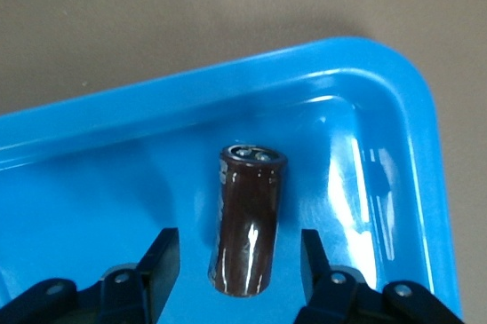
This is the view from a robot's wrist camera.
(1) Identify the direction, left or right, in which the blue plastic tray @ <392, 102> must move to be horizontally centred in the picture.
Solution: left
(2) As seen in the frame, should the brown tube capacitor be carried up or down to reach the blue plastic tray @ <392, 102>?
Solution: up
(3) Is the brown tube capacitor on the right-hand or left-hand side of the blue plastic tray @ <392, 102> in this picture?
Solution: left
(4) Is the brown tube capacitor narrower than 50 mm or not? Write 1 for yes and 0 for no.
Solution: 1
